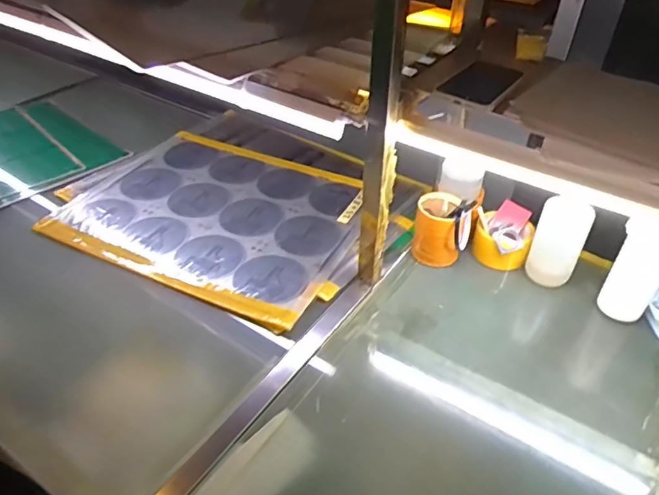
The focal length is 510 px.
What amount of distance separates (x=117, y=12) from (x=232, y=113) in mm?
440

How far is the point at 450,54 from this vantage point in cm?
78.9

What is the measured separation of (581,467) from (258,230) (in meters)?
0.612

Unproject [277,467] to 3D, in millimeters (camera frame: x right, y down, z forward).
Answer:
(-61, 261, 602)

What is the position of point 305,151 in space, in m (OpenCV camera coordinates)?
(-0.051, -0.208, 1.103)

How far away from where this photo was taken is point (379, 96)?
632 mm

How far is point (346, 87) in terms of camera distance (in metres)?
0.770

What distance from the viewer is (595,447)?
637mm

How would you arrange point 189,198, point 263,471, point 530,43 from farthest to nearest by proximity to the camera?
point 530,43
point 189,198
point 263,471

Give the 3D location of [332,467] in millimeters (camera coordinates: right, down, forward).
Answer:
(3, 263, 608)

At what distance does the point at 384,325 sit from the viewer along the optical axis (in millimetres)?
775

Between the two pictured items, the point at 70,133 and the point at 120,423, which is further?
the point at 70,133

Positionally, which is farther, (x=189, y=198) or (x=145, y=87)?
(x=145, y=87)

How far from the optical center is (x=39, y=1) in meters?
1.062

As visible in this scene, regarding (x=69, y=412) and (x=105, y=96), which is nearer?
(x=69, y=412)

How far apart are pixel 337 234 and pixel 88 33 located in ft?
2.657

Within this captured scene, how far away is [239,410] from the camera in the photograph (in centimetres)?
64.7

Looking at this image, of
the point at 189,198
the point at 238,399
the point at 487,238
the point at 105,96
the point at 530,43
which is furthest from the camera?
the point at 530,43

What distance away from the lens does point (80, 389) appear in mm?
707

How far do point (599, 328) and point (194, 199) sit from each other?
2.452 feet

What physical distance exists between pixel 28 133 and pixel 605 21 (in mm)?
1500

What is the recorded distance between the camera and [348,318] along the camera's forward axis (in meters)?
0.779

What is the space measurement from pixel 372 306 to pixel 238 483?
1.078 ft
